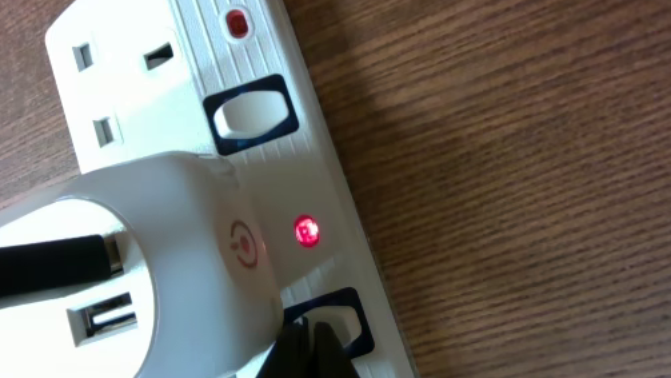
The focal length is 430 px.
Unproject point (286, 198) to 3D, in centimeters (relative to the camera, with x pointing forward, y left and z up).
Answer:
(10.2, 1.2, -0.2)

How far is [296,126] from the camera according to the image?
104 millimetres

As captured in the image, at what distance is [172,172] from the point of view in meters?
0.077

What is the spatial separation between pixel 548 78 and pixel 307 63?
62 mm

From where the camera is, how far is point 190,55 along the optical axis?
105 mm

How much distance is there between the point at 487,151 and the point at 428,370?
0.192 feet

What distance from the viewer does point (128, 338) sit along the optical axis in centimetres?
7.0

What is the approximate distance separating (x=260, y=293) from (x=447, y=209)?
0.056m

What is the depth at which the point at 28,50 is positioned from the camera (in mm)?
151

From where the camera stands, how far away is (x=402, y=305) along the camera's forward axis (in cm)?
11.6

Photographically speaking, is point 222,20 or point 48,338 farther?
point 222,20

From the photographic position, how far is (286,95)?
105 mm

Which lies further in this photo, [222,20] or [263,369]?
[222,20]

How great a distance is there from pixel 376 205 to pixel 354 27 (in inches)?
1.94

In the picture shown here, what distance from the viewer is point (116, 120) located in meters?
0.111

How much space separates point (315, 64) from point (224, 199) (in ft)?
0.192

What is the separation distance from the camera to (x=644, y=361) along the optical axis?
10.2 cm

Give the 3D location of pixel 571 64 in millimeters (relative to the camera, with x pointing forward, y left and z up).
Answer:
(106, -56, 30)

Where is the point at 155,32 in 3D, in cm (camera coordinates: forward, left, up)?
(10.7, 4.6, 4.0)

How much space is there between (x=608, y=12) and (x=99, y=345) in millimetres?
128

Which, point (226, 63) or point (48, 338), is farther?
point (226, 63)
